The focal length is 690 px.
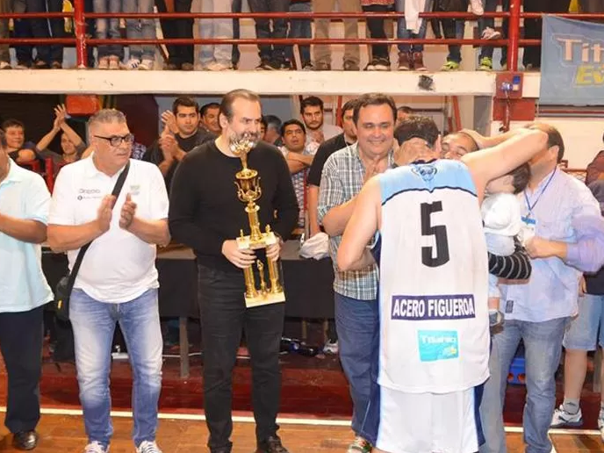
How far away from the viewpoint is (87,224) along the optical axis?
3658 millimetres

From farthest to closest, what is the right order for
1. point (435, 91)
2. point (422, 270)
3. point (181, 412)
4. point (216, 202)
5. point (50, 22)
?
point (50, 22) > point (435, 91) > point (181, 412) > point (216, 202) > point (422, 270)

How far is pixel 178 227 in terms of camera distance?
12.1ft

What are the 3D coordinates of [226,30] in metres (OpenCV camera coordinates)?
(-0.95, -2.45, 8.64)

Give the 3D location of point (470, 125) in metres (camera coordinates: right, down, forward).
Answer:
(2.62, -1.57, 10.71)

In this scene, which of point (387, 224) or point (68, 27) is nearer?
point (387, 224)

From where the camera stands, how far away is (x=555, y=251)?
133 inches

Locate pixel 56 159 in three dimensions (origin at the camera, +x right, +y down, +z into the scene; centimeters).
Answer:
(-267, -73, 757)

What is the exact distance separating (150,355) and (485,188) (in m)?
2.13

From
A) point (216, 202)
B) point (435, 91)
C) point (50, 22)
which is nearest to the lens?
point (216, 202)

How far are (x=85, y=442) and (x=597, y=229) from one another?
326cm

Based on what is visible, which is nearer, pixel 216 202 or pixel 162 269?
pixel 216 202

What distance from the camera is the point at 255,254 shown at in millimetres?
3674

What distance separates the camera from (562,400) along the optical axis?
4950mm

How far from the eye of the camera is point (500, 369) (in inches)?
134

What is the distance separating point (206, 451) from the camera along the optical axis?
13.7 feet

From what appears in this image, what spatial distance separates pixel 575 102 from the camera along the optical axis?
7.69m

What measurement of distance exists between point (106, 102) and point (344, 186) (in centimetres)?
717

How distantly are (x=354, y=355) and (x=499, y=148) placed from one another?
5.14 feet

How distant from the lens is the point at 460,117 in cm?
1128

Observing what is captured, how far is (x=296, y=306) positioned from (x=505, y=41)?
4279mm

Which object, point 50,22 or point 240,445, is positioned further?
point 50,22

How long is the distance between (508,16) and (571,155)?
73.5 inches
